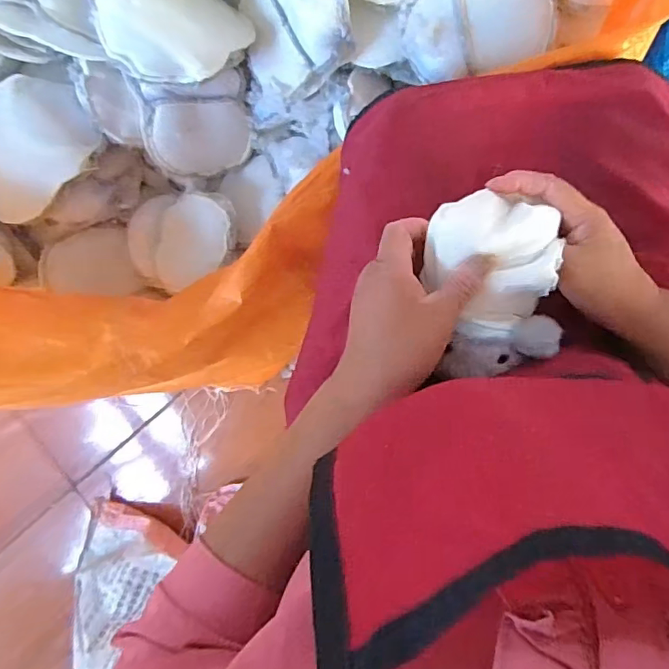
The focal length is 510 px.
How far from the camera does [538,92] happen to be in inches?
16.99

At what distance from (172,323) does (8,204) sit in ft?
0.91

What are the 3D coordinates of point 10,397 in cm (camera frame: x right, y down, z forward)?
(-33.2, 5.7, 59.6)

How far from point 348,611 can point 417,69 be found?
1.840ft

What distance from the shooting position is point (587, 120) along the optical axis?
40.9 centimetres

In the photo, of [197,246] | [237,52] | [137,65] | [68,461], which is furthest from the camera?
[68,461]

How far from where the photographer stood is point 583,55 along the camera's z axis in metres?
0.46

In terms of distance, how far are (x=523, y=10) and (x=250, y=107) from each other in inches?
14.62

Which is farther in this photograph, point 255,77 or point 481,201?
point 255,77

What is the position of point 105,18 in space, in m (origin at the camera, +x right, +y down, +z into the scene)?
(-0.238, -0.337, 0.533)

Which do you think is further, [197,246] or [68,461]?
[68,461]

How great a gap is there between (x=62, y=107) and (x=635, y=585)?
727mm

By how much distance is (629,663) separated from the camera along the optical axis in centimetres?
16.8

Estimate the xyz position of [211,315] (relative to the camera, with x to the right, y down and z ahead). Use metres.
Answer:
(-0.131, -0.027, 0.589)

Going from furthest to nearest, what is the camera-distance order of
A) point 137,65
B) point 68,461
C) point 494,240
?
point 68,461 > point 137,65 > point 494,240

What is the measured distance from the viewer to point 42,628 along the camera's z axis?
115.1cm

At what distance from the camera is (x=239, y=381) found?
852 millimetres

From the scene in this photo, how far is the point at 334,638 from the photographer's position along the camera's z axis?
196 mm

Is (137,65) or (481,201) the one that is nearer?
(481,201)

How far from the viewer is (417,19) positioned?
0.53 m

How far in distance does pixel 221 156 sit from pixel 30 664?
1066mm

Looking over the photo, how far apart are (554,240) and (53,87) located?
2.037ft

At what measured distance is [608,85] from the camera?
0.42 metres
